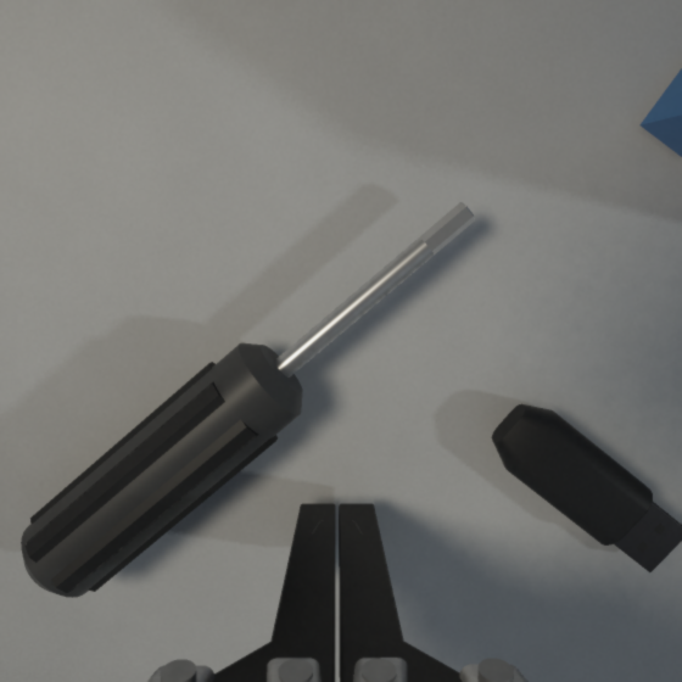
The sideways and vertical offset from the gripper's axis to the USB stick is 5.0 cm right and 1.3 cm up.
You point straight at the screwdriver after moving 2.6 cm left and 2.5 cm up.
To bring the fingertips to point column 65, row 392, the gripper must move 5.7 cm left, 3.0 cm up and 0.5 cm forward.
